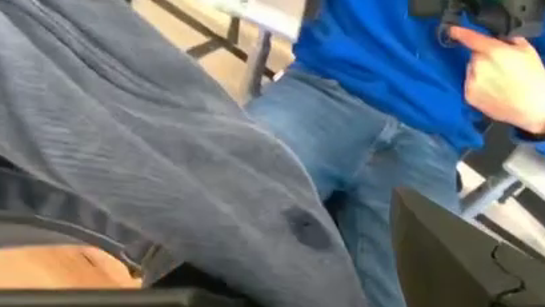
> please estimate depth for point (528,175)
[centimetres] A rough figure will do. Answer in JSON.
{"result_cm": 65}
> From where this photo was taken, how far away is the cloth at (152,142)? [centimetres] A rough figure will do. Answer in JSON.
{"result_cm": 9}
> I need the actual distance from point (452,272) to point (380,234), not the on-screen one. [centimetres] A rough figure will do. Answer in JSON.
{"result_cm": 60}
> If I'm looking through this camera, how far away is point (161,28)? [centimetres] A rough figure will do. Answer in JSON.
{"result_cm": 200}
